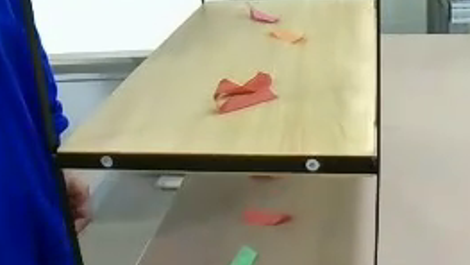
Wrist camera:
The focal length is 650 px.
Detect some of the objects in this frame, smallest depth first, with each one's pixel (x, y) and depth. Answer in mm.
red paper scrap: [235, 102], 445 mm
red paper scrap: [226, 88], 461 mm
red paper scrap: [252, 217], 619 mm

